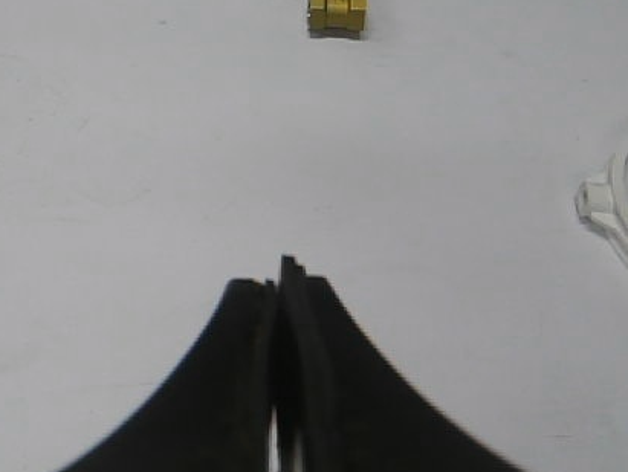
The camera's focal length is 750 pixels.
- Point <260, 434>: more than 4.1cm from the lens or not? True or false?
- true
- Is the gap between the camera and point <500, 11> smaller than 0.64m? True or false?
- true
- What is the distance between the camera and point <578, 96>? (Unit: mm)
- About 441mm from the camera.
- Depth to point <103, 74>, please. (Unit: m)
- Maybe 0.420m.
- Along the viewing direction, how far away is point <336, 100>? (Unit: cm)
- Somewhere near 42.5cm.
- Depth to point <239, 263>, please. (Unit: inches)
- Close to 14.4in.
